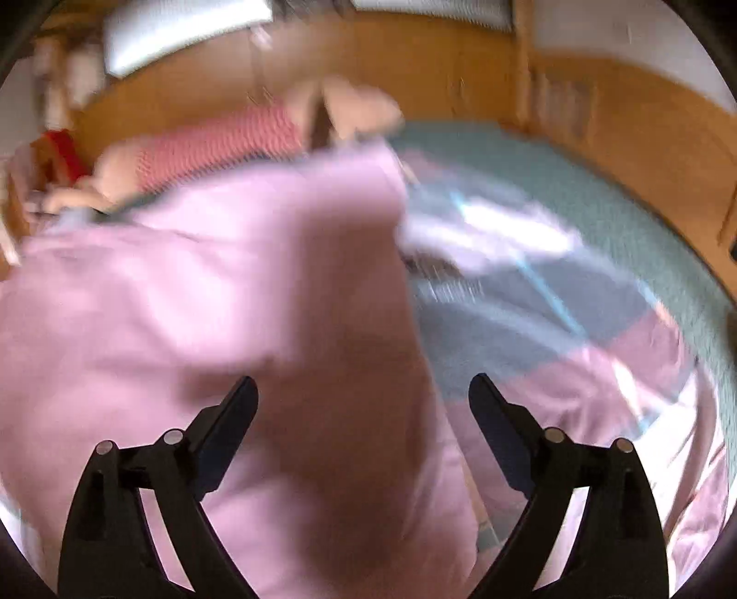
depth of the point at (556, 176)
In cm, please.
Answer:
About 64.0 cm.
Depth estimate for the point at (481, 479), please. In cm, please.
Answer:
About 17.8 cm.
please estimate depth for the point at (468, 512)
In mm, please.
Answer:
About 158 mm.
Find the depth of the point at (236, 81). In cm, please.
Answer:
About 73.8 cm.
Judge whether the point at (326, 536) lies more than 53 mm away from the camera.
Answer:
Yes.
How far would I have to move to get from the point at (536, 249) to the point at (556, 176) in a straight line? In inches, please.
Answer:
About 19.3 in.
